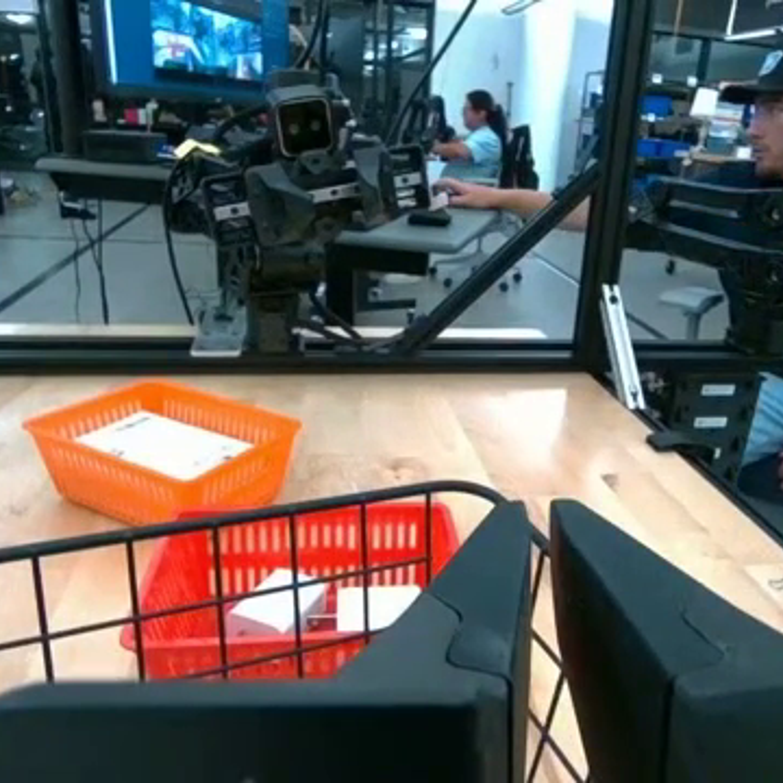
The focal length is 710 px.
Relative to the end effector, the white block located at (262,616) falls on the left.
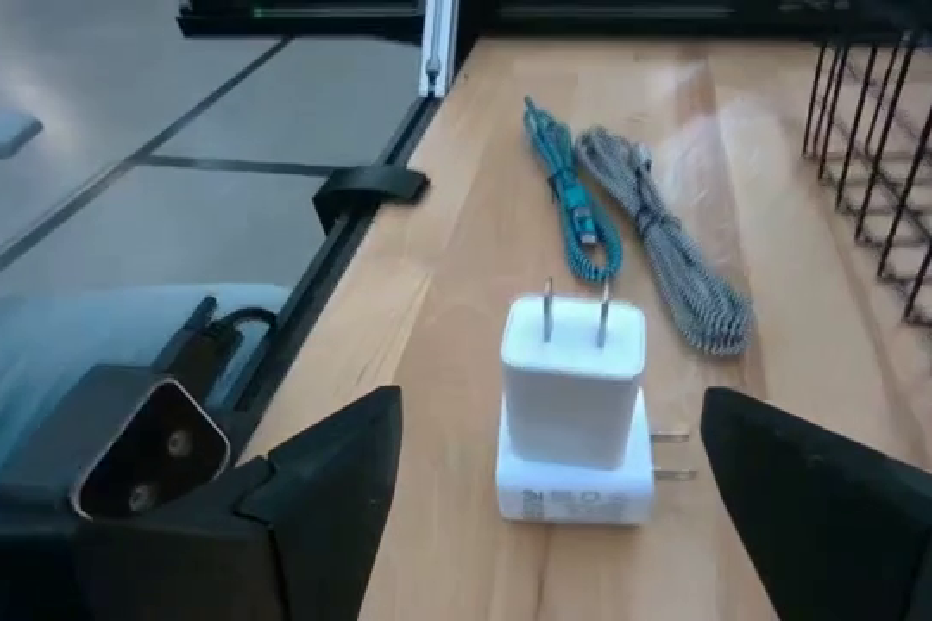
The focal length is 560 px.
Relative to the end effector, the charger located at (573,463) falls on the right.
